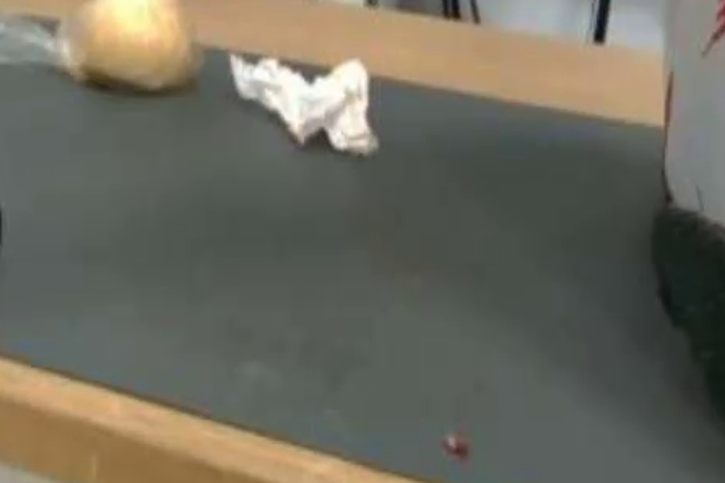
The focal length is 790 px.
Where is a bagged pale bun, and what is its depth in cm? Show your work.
Pixel: (127, 39)
Edge pixels: (65, 59), (184, 16)
Apparent size = sqrt((184 - 65)^2 + (59 - 16)^2) = 127 px
Physical size: about 8.5 cm
Distance from the camera = focal length * physical size / apparent size = 790 * 8.5 / 127 = 52.9 cm
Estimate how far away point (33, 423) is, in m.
0.28
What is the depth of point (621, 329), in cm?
33.9
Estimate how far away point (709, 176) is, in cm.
28.8
